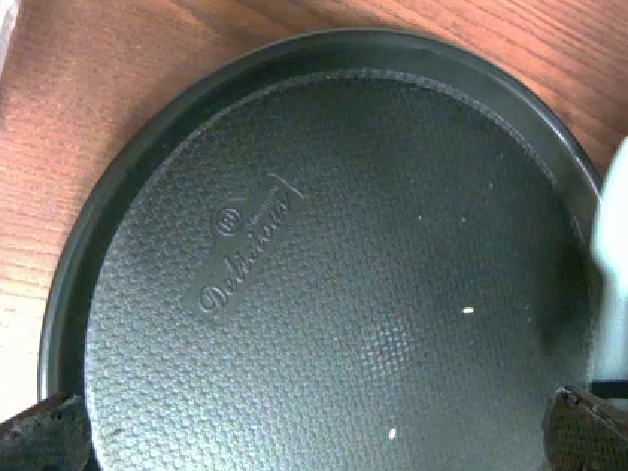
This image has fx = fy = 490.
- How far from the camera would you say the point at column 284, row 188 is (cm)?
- 27 cm
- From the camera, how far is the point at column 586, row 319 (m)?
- 0.34 m
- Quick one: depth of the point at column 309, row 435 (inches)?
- 10 in
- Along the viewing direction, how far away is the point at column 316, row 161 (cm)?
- 27 cm
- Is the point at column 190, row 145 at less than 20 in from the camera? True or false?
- true
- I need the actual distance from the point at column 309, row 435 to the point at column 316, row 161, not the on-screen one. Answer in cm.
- 15 cm
